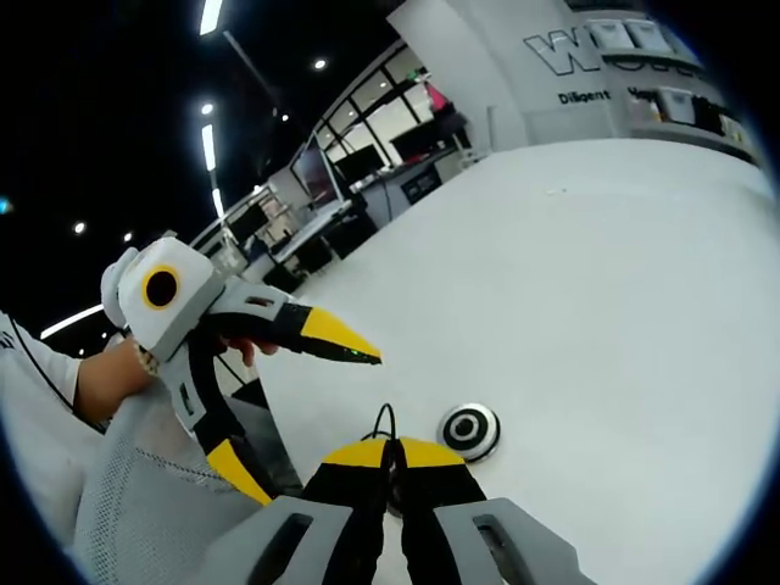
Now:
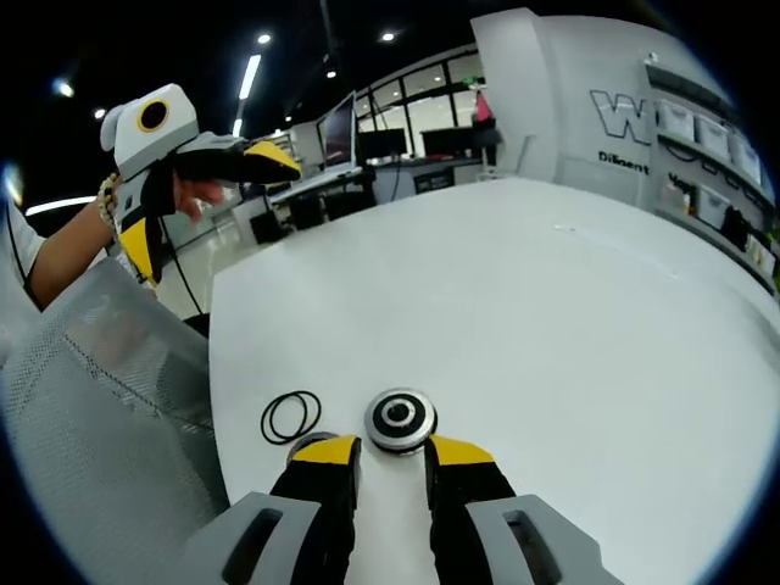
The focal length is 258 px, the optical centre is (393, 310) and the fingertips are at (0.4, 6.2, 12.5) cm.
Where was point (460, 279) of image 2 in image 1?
[479, 281]
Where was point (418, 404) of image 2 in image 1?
[479, 414]
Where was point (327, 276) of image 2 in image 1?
[358, 316]
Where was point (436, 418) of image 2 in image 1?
[498, 423]
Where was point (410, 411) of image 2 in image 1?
[474, 423]
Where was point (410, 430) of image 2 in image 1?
[478, 440]
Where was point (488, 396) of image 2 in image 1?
[537, 387]
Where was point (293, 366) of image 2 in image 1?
[357, 411]
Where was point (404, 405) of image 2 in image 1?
[467, 419]
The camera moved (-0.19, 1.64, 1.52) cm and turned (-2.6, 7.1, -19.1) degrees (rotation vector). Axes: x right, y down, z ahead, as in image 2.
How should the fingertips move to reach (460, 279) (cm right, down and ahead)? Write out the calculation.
Same point in image 1: (479, 281)
Lens distortion: small
Corrected for the turn = (479, 281) rotated by (2.6, -7.1, 19.1) degrees = (452, 294)
Disparity in y = 294 - 279 = 15 px
Pixels from centre = 294 - 310 = -16 px
Depth = (focal length * move down - pixels from centre * move ahead) / disparity = (258 * 1.64 - (-16) * 1.52) / 15 = (423.12 - (-24.32)) / 15 = 447.44 / 15 = 29.8 cm
Right of the camera ≈ 7.9 cm
Down from the camera ≈ -3.6 cm
From the fingertips = (right, down, depth) - fingertips = (7.9, -3.6, 29.8) - (0.4, 6.2, 12.5) = (7.5, -9.8, 17.3) cm
Would closing now pinch that exact spot? no
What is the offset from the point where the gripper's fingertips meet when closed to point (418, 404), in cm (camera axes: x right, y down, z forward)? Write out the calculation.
Same point in image 1: (479, 414)
Lens distortion: too large to triangulate
Depth by eye ≈ 14.4 cm
Right of the camera ≈ 1.5 cm
Down from the camera ≈ 5.5 cm
From the fingertips = (right, down, depth) - fingertips = (1.5, 5.5, 14.4) - (0.4, 6.2, 12.5) = (1.1, -0.7, 1.9) cm
Would closing now pinch that exact spot? no
